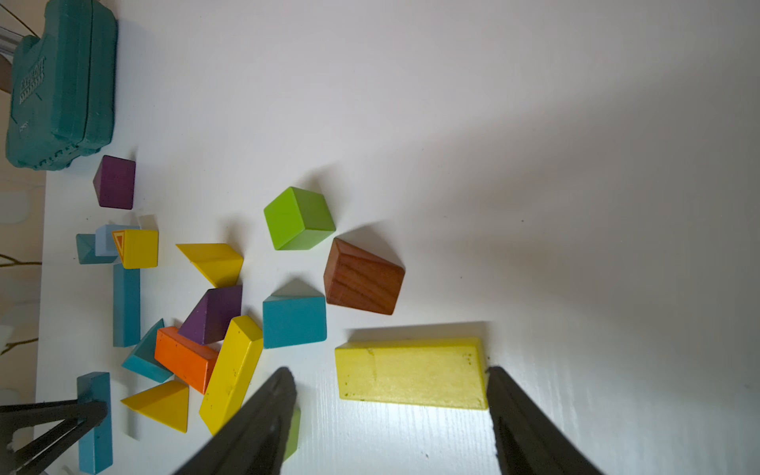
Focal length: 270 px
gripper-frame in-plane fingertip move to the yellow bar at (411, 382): right: 14 mm, down: 45 mm
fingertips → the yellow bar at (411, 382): 58 mm
